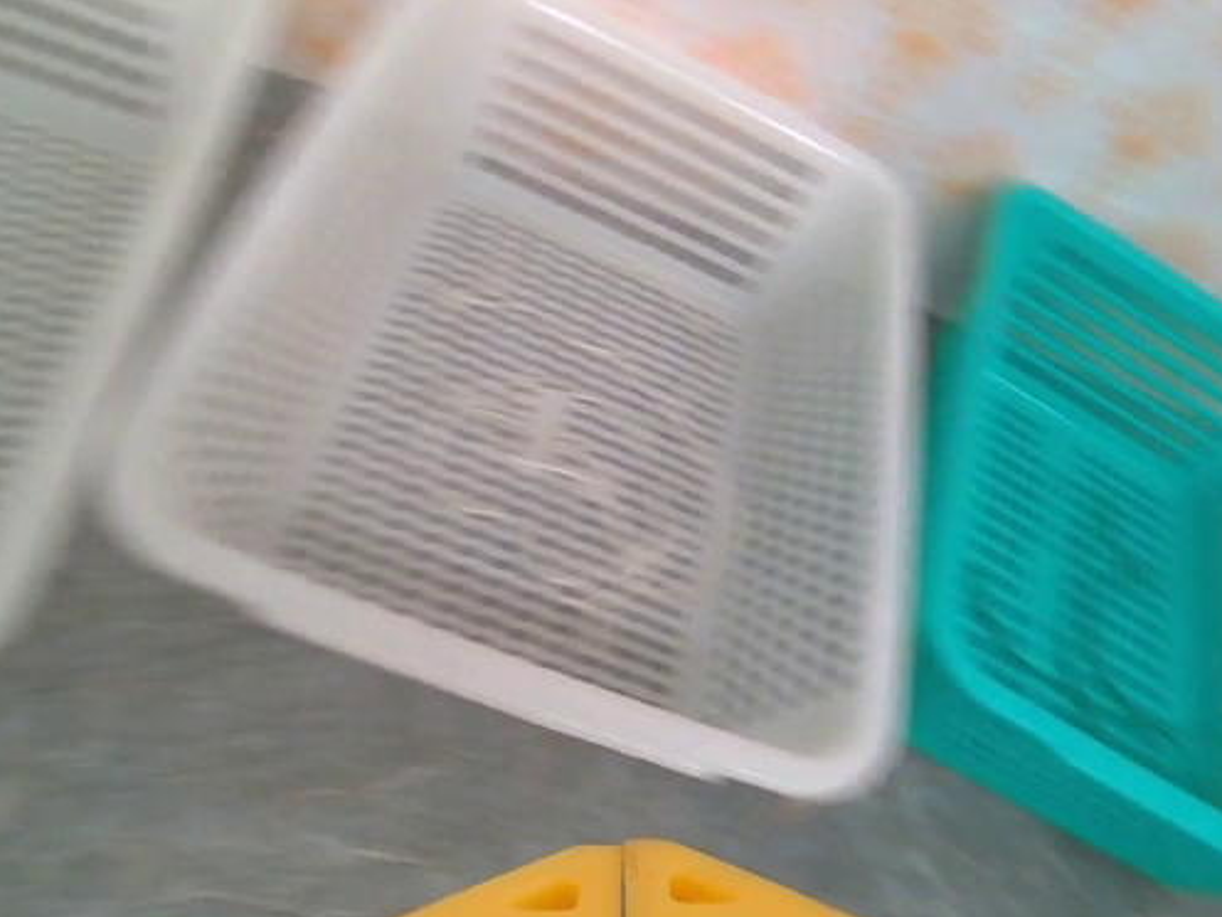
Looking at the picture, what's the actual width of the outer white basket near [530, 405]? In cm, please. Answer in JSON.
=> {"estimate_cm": 27.0}
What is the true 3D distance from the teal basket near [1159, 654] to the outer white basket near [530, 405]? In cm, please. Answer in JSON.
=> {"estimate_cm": 38.3}
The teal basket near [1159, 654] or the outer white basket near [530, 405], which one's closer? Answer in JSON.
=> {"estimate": "outer white basket"}
